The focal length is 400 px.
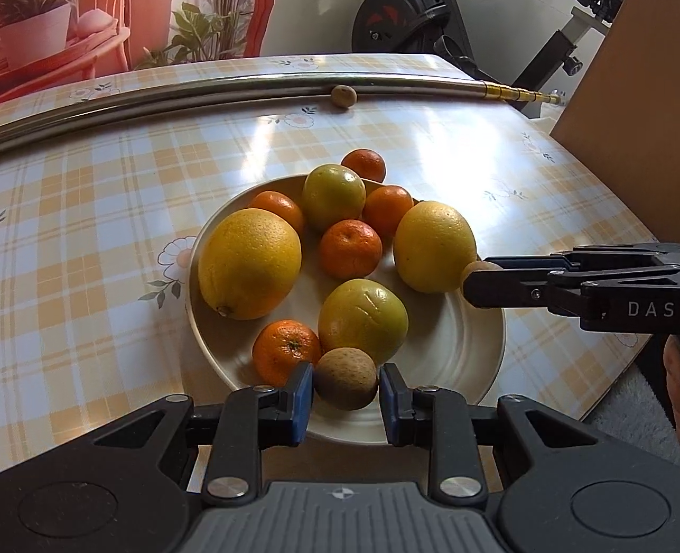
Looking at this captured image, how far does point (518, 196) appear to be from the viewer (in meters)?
0.384

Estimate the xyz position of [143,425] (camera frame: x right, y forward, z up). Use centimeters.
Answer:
(-4.7, 8.1, -3.5)

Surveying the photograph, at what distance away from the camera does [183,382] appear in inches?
7.50

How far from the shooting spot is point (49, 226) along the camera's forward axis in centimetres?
22.7

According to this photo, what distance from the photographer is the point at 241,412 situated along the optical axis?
8.9cm

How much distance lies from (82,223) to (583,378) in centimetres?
38.6

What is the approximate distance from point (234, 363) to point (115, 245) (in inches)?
4.88

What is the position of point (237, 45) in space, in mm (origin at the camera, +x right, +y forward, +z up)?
(-271, 888, 610)

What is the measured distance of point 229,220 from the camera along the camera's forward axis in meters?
0.198

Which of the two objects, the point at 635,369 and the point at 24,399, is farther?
the point at 635,369

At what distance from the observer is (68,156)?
27.4cm

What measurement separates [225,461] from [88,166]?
306mm

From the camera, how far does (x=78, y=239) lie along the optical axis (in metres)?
0.227

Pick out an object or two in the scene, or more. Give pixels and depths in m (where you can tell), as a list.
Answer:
- small brown fruit [346, 377]: 0.137 m
- long metal rod [193, 92]: 0.336 m
- white plate [457, 343]: 0.242 m
- cardboard box [669, 79]

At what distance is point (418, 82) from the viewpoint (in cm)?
46.2

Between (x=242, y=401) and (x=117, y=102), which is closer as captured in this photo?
(x=242, y=401)

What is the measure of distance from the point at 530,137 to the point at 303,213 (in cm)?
42.0

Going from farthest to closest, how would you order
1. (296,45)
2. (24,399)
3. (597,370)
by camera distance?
(296,45), (597,370), (24,399)
